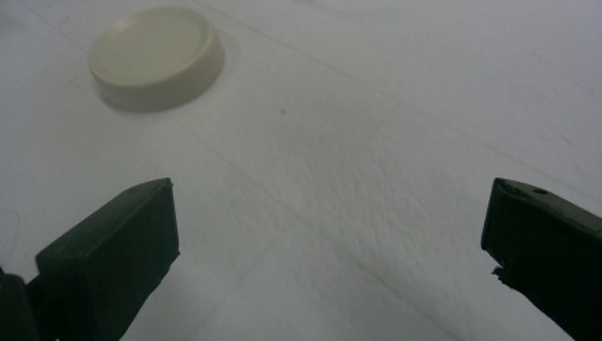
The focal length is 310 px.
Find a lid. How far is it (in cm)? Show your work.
Location: (156, 58)
Endpoints: (100, 87), (213, 31)
Apparent size = sqrt((213 - 100)^2 + (87 - 31)^2) = 126 px
Actual size ≈ 7.9 cm
Distance = focal length * actual size / apparent size = 310 * 7.9 / 126 = 19.4 cm
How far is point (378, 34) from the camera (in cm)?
22.1
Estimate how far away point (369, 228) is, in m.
0.15
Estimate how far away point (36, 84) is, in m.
0.21
